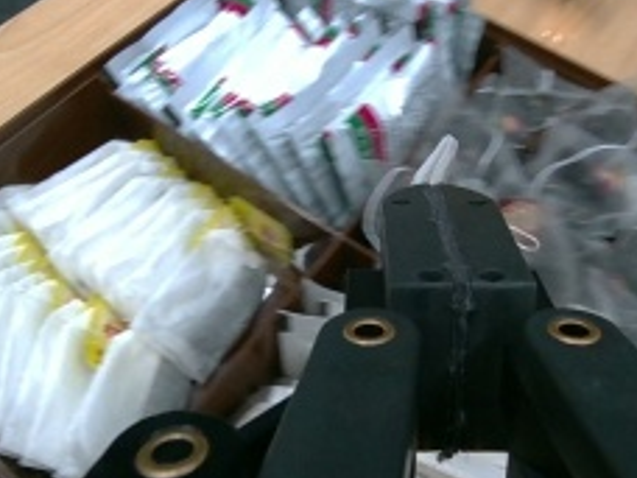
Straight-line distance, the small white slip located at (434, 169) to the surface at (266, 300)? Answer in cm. ~8.4 centimetres
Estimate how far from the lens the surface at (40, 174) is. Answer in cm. ~26.4 centimetres
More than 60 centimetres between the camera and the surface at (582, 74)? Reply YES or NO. NO
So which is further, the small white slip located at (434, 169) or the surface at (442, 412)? the small white slip located at (434, 169)
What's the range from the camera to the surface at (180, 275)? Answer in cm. ~23.7 centimetres
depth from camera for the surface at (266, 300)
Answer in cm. ~24.4 centimetres
